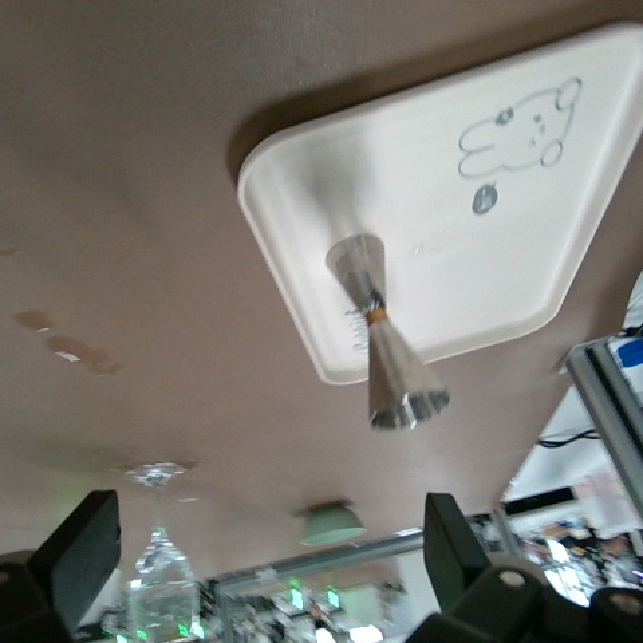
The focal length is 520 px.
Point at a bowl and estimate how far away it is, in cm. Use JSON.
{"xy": [334, 524], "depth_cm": 104.3}
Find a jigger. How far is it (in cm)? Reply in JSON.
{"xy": [387, 354], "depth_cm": 29.4}
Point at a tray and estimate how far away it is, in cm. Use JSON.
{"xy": [501, 256], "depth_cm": 38.5}
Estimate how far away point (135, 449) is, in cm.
57.9
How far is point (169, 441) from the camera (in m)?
0.580
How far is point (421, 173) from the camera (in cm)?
29.4
